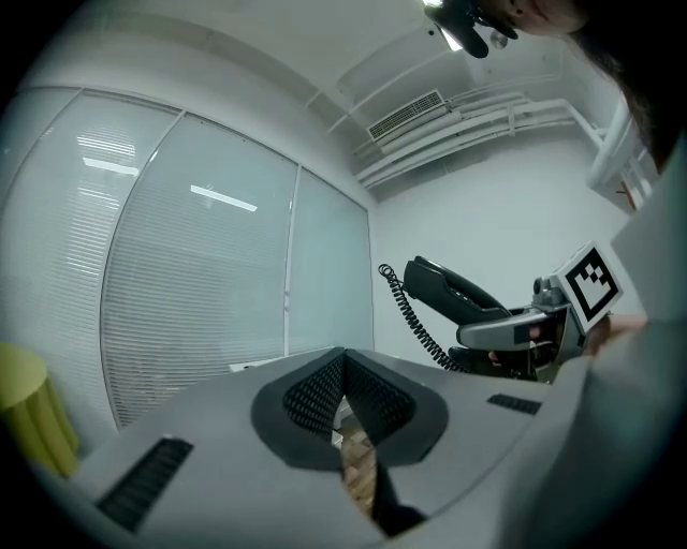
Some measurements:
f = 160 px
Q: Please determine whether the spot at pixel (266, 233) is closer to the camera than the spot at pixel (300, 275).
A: yes
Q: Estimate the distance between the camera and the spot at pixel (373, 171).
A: about 72.2 inches
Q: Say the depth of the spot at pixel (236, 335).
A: about 30.1 inches
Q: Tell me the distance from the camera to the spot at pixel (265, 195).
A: about 39.6 inches
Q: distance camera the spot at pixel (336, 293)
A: about 54.1 inches
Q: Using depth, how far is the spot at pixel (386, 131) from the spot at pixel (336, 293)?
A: about 74.0 inches
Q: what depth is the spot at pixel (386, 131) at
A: about 57.6 inches
